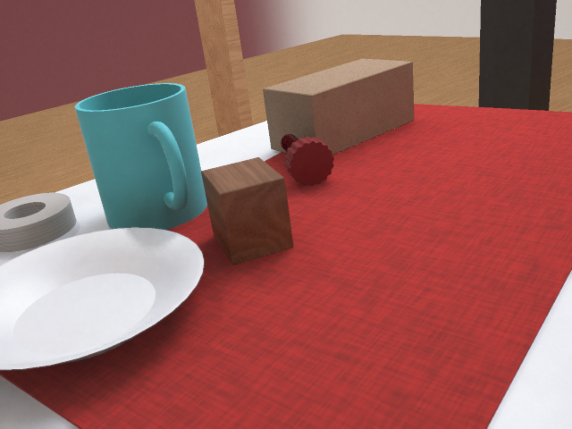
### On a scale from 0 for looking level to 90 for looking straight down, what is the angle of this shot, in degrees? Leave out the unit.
24

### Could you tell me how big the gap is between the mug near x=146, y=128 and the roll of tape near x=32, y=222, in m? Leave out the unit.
0.028

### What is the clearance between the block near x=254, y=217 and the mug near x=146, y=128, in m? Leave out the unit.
0.010

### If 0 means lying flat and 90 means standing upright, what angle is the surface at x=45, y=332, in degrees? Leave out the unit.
0

